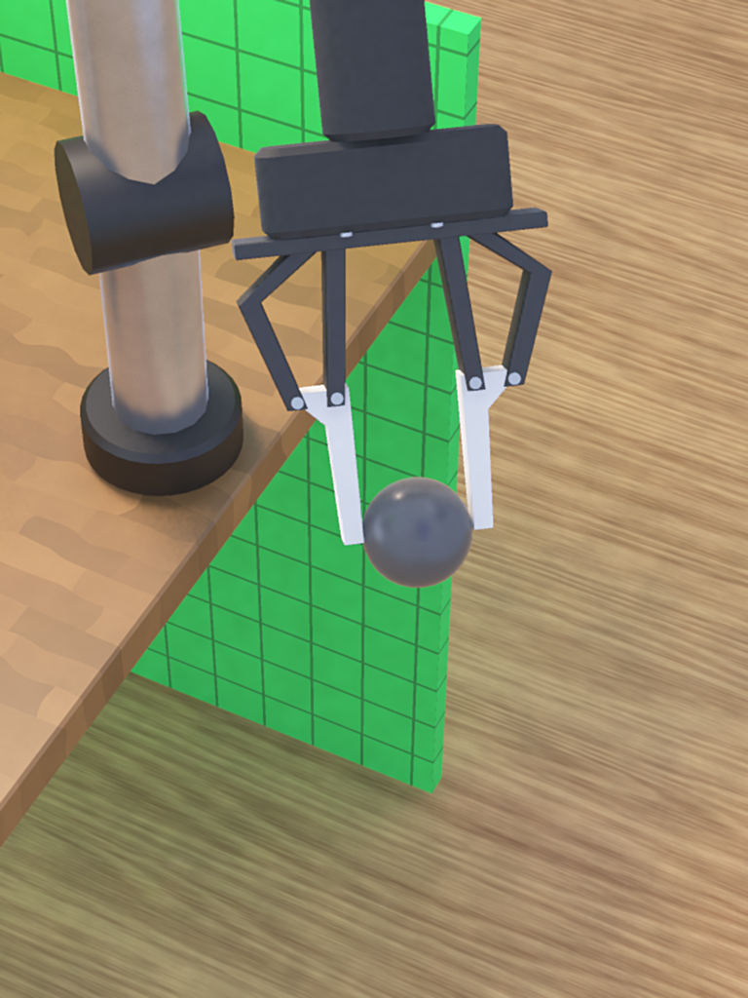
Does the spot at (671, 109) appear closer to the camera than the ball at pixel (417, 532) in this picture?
No

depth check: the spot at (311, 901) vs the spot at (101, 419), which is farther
The spot at (311, 901)

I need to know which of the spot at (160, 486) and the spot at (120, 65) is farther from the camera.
The spot at (160, 486)

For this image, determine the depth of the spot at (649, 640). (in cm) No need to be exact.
209 centimeters

